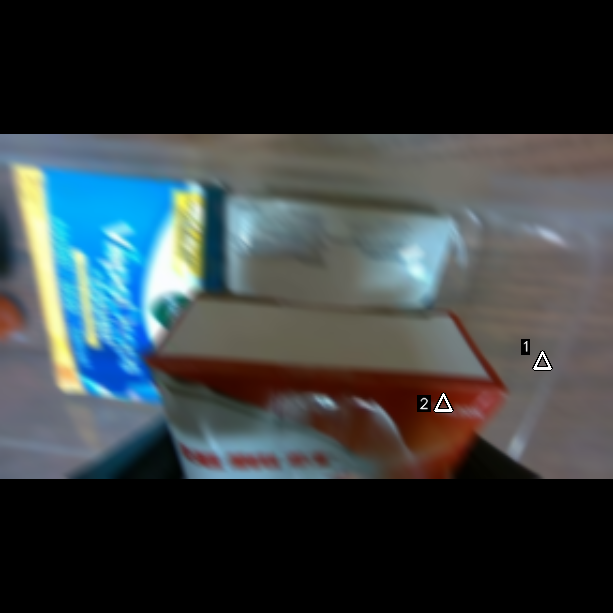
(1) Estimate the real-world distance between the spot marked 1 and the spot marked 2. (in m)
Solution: 0.153 meters.
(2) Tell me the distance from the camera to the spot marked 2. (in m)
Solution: 0.060 meters.
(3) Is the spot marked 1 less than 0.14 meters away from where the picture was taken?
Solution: No.
